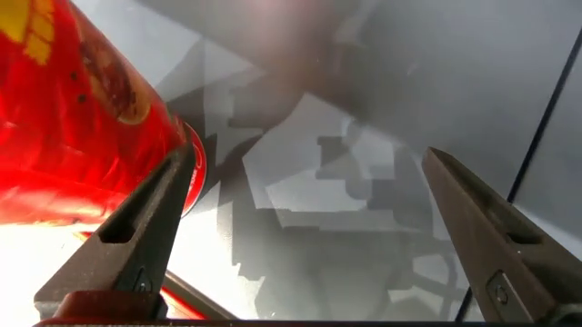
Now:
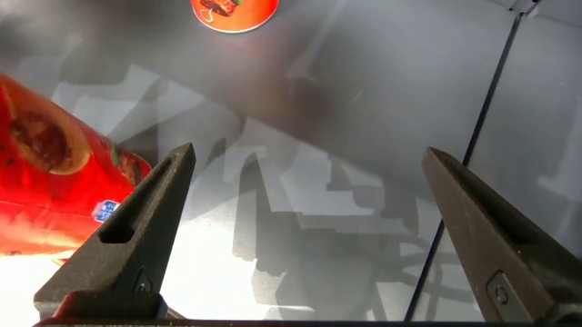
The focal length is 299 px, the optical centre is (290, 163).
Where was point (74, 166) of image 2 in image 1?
[138, 115]
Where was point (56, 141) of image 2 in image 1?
[122, 81]
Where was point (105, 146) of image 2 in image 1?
[161, 100]
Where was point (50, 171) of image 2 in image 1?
[118, 117]
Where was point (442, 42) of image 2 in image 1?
[513, 14]
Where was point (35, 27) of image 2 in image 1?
out of view
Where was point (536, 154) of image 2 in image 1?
out of view
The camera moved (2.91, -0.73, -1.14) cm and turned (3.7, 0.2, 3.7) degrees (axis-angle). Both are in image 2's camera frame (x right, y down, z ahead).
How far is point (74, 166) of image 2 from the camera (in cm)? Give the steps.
Same point in image 1: (138, 115)
Lens distortion: small
Without the rotation = (138, 115) rotated by (-3.7, -0.2, -3.7) degrees = (136, 144)
Shift in x = 136 − 74 = 62 px
Pixels from centre = 136 − 290 = -154 px
Depth = (focal length × move right − pixels from centre × move ahead) ÷ shift = (299 × 2.91 − (-154) × (-1.14)) ÷ 62 = (870.09 − 175.56) ÷ 62 = 694.53 ÷ 62 = 11.2 cm
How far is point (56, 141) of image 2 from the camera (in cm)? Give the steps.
Same point in image 1: (122, 81)
Lens distortion: small
Without the rotation = (122, 81) rotated by (-3.7, -0.2, -3.7) degrees = (119, 112)
Shift in x = 119 − 56 = 63 px
Pixels from centre = 119 − 290 = -171 px
Depth = (focal length × move right − pixels from centre × move ahead) ÷ shift = (299 × 2.91 − (-171) × (-1.14)) ÷ 63 = (870.09 − 194.94) ÷ 63 = 675.15 ÷ 63 = 10.7 cm
